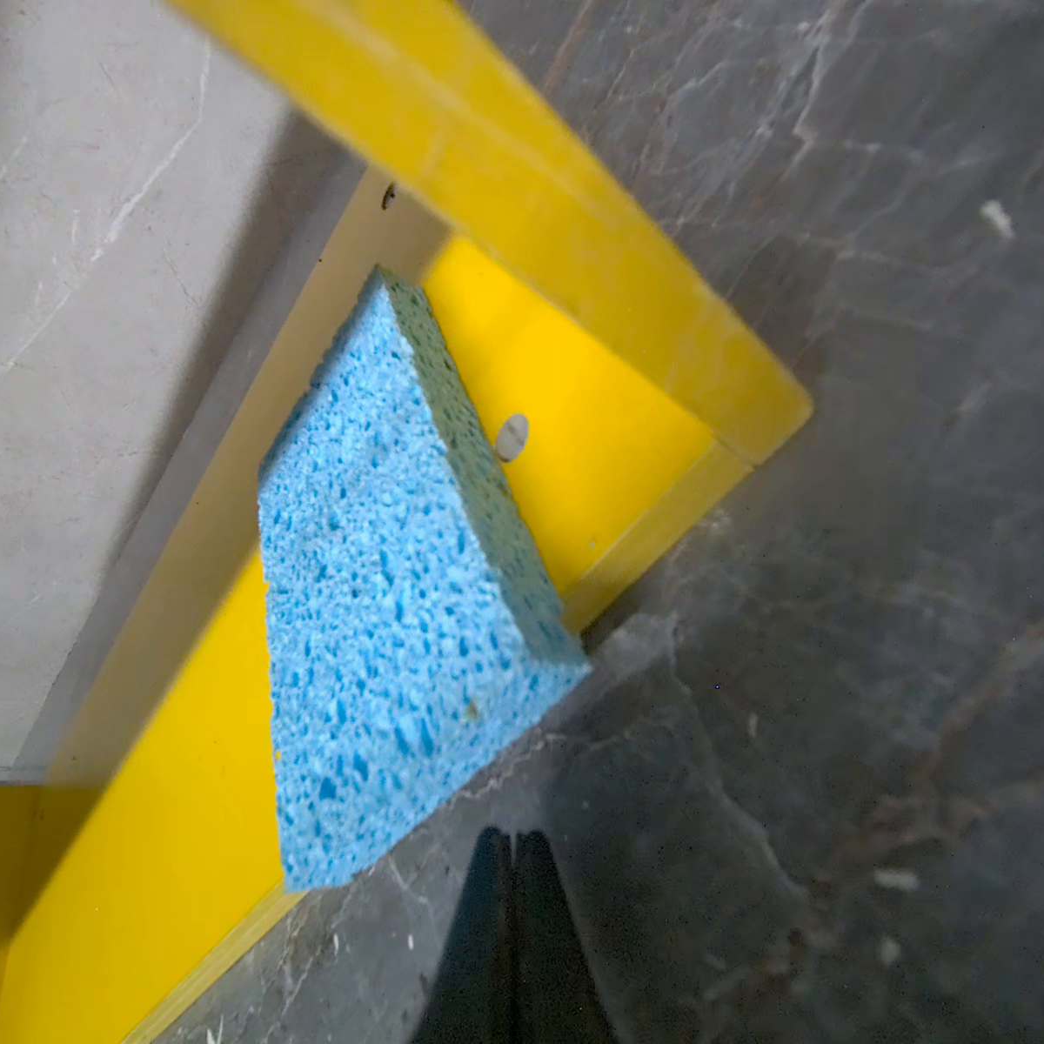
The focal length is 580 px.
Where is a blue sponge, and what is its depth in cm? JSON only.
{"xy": [423, 650], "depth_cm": 9.8}
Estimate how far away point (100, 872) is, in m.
0.250
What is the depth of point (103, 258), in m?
0.334
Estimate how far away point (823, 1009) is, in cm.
6.9
